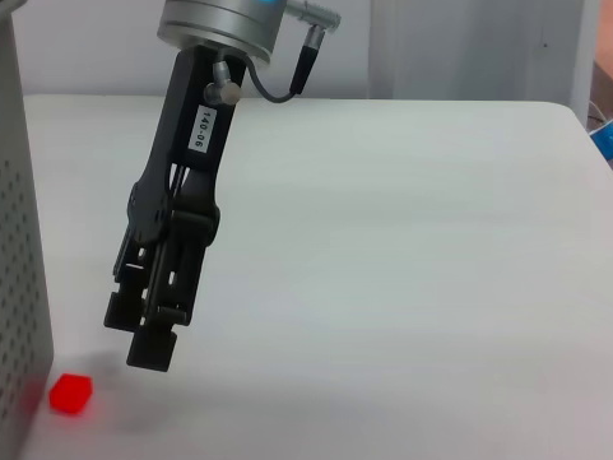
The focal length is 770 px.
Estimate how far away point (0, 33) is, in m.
0.306
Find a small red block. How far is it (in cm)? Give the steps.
Pixel: (72, 394)
Edges: (49, 395), (92, 395)
Size in the image = 92 - 49 = 43 px
Actual size ≈ 2.1 cm
Depth = focal length * actual size / size in the image = 770 * 2.1 / 43 = 37.6 cm
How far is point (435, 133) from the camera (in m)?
0.711
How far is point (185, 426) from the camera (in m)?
0.369
